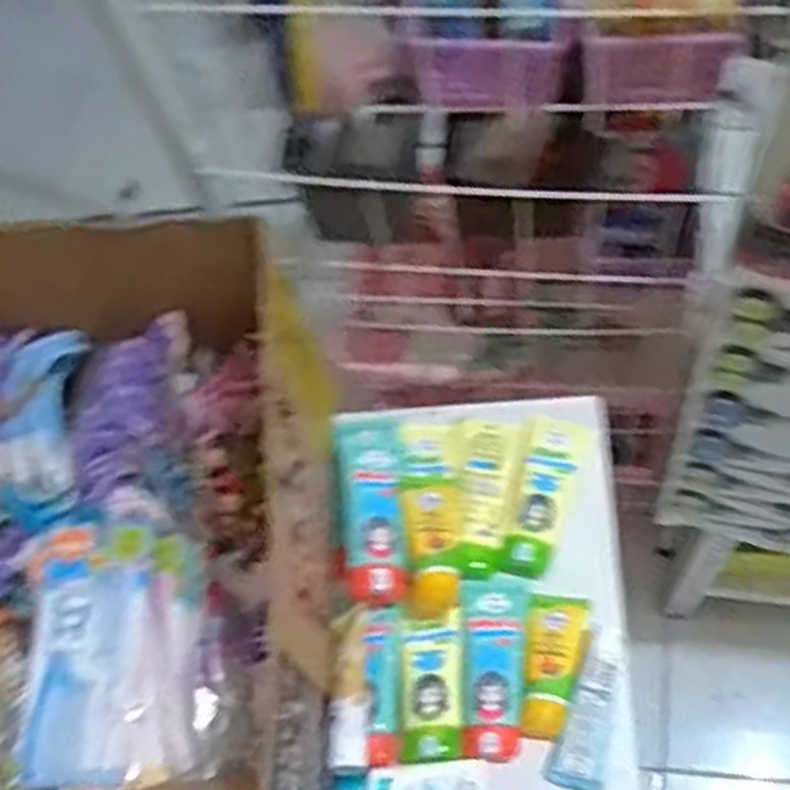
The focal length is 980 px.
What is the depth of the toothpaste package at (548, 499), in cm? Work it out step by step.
Edge pixels: (562, 420), (522, 578)
Real span ≈ 13.7 cm
Span in pixels = √((562 − 522)² + (578 − 420)²) = 163 px
Depth = focal length × real span ÷ span in pixels = 980 × 13.7 ÷ 163 = 82.4 cm
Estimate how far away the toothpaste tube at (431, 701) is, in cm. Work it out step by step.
Edge pixels: (431, 621), (431, 763)
Real span ≈ 11.0 cm
Span in pixels = 763 − 621 = 142 px
Depth = focal length × real span ÷ span in pixels = 980 × 11.0 ÷ 142 = 75.9 cm
